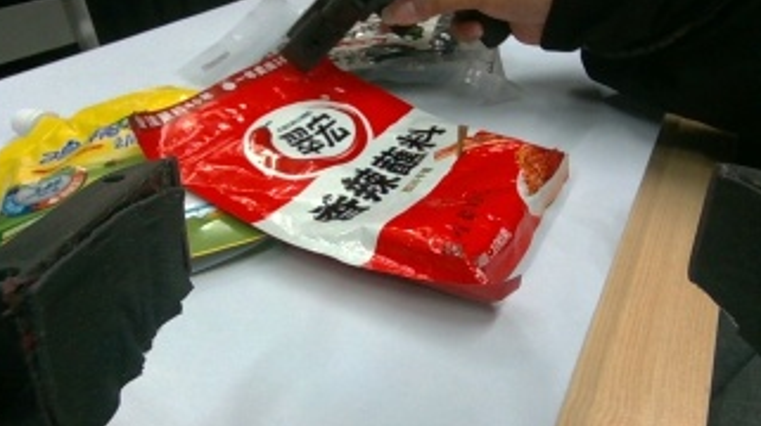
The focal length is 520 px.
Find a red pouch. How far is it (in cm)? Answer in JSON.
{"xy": [363, 181], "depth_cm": 27.7}
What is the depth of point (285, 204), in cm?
25.6
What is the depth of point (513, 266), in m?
0.230
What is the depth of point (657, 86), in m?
0.320
